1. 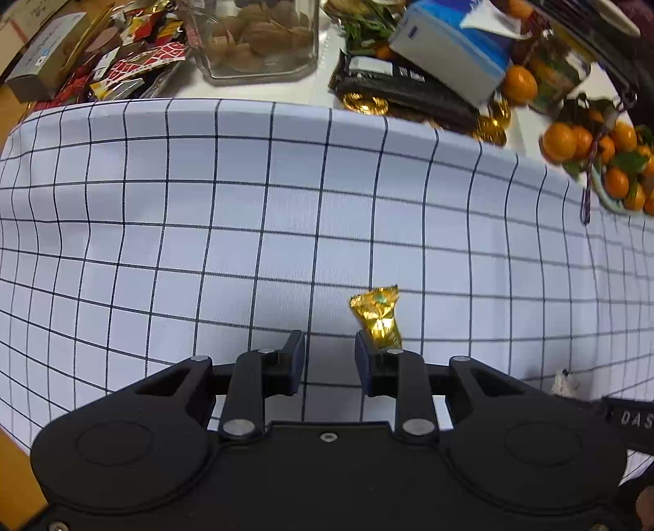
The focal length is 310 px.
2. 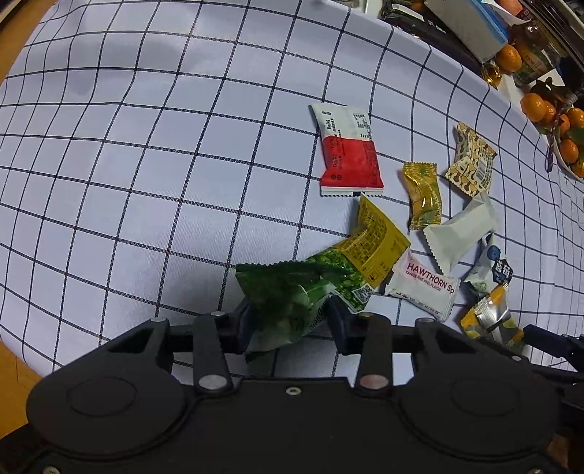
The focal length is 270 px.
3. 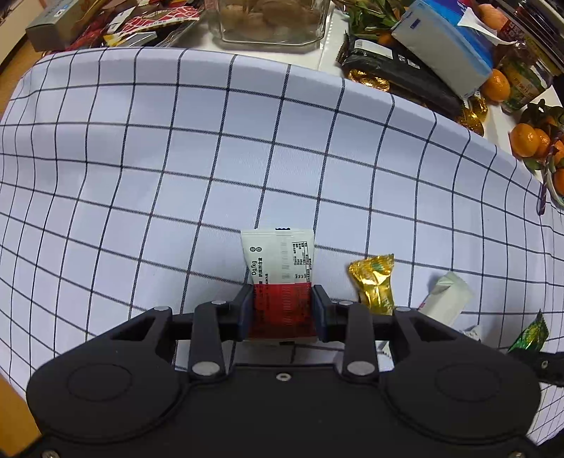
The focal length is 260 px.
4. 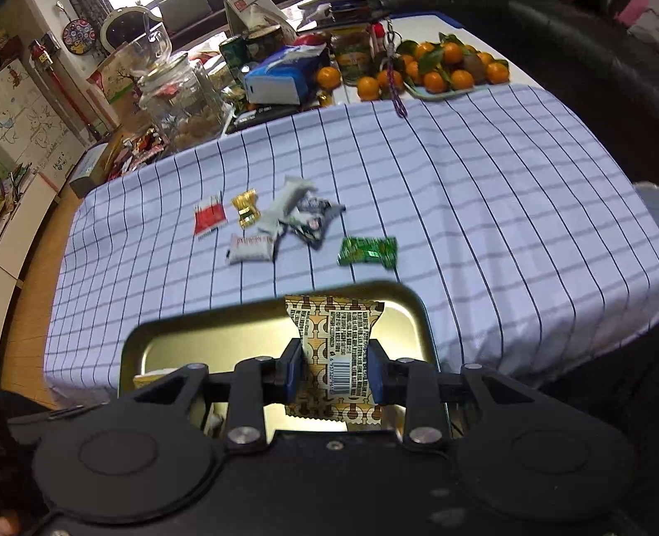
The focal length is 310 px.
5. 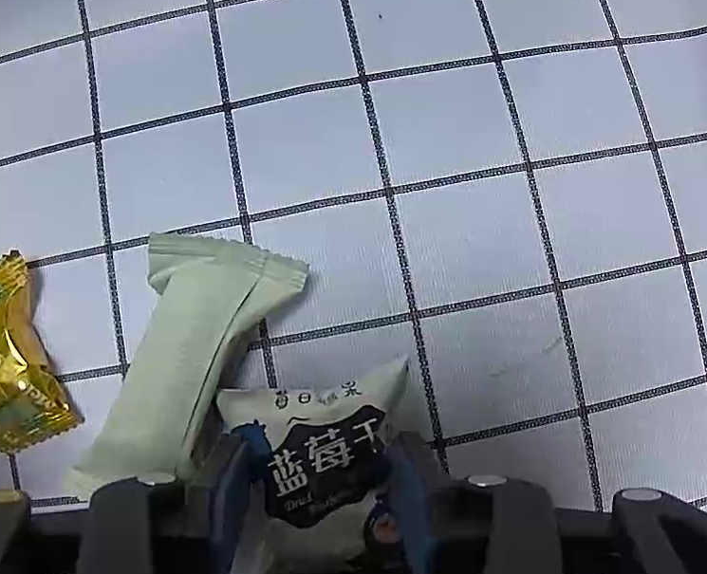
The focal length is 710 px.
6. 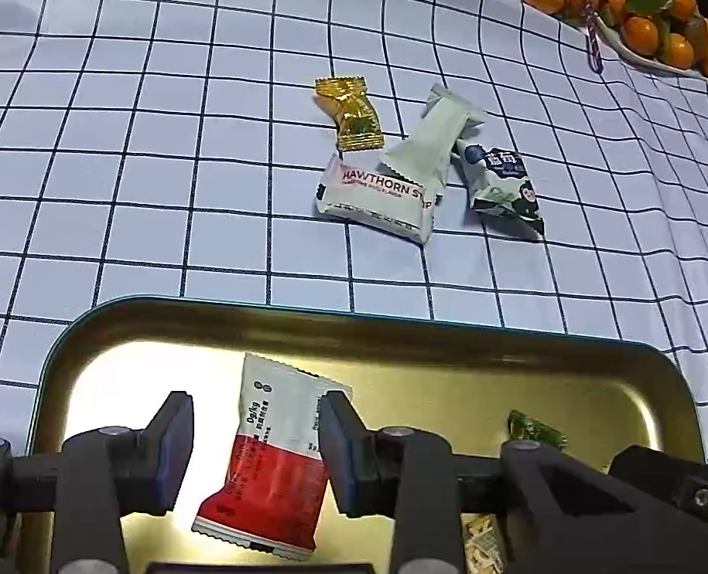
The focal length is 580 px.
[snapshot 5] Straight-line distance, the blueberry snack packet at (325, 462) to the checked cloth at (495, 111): 10.7 cm.
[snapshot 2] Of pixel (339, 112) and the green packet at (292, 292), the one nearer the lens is the green packet at (292, 292).
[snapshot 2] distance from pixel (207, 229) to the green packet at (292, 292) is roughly 7.2 cm
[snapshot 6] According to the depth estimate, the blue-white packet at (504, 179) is 30.7 cm from the camera.
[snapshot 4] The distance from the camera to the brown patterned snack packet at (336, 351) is 13.4 cm.
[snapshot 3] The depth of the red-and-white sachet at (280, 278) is 14.3 cm.
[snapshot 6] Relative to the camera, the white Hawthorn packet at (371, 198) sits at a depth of 29.2 cm.
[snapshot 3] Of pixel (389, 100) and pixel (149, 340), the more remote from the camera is pixel (389, 100).
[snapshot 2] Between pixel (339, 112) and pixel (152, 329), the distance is 18.2 cm.
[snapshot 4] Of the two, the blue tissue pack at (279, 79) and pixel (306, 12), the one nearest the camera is the blue tissue pack at (279, 79).
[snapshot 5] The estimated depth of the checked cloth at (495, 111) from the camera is 19.3 cm.
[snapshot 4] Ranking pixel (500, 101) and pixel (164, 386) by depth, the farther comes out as pixel (500, 101).
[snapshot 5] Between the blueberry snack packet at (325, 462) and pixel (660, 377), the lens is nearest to the blueberry snack packet at (325, 462).
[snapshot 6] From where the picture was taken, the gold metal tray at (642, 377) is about 27.6 cm away.
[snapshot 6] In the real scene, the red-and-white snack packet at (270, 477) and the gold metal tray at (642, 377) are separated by 19.9 cm, point to point.
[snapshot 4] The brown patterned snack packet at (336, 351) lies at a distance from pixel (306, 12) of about 83.3 cm.
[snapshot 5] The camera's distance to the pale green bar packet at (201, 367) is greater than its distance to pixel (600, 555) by 7.8 cm.
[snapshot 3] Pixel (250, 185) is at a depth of 18.4 cm.
